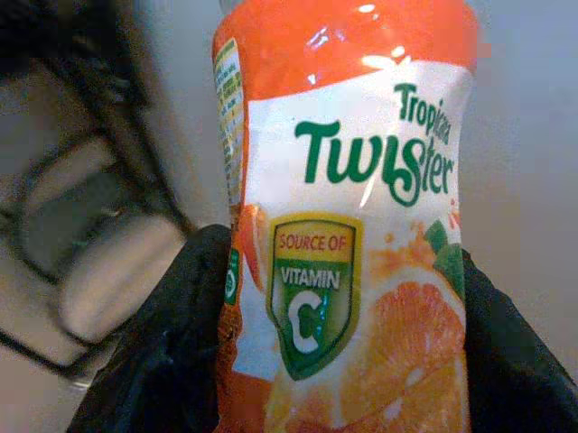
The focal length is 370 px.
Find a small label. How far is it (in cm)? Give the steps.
Position in the image: (313, 277)
Opposite edges: (309, 376), (318, 213)
Span in pixels = sqrt((318 - 309)^2 + (376 - 213)^2) = 163 px
True span: about 2.6 cm
Distance from the camera = focal length * true span / span in pixels = 370 * 2.6 / 163 = 5.9 cm
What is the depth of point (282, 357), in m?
0.060
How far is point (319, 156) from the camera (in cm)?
6.2
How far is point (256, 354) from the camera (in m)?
0.062
